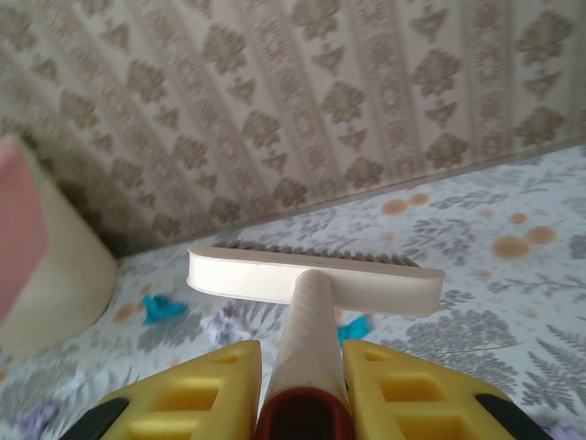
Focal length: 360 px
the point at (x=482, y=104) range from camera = 54.5 cm.
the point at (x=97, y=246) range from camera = 70.1 cm.
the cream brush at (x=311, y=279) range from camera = 18.2 cm.
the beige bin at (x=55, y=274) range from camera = 56.9 cm.
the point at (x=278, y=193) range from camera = 68.2 cm.
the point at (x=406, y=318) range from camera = 42.6 cm.
